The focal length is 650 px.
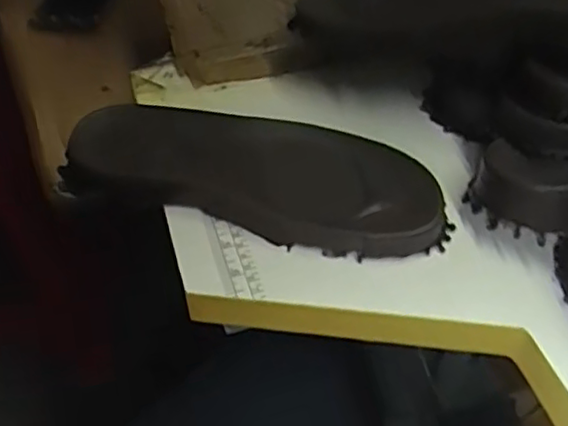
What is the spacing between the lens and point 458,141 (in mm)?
540

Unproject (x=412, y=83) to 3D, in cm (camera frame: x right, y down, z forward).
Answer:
(11.3, -11.4, 57.3)

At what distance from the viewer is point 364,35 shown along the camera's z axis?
0.608 metres

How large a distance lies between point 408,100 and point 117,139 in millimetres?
252

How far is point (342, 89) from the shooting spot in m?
0.602

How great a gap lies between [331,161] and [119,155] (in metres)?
0.163

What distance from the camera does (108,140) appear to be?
0.505 m

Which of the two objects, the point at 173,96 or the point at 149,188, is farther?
the point at 173,96

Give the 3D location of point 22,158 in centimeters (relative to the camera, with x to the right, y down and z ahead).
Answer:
(-68.6, -14.3, 168.3)

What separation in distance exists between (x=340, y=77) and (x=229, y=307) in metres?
0.258

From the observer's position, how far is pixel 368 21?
60.5cm

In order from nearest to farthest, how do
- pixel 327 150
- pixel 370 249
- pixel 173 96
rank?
1. pixel 370 249
2. pixel 327 150
3. pixel 173 96

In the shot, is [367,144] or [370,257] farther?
[367,144]

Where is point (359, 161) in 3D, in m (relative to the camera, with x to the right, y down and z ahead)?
(0.058, -0.040, 0.507)

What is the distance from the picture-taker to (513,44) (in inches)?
19.40

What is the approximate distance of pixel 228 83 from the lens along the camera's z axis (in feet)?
1.959

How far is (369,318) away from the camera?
44.5 cm

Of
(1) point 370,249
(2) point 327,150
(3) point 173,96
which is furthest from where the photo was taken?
(3) point 173,96

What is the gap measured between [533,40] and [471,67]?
0.054 m

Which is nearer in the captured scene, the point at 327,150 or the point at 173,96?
the point at 327,150

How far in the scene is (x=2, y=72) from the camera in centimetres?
140.4

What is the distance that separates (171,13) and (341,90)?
0.187 meters

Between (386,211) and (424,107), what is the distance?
0.443 feet
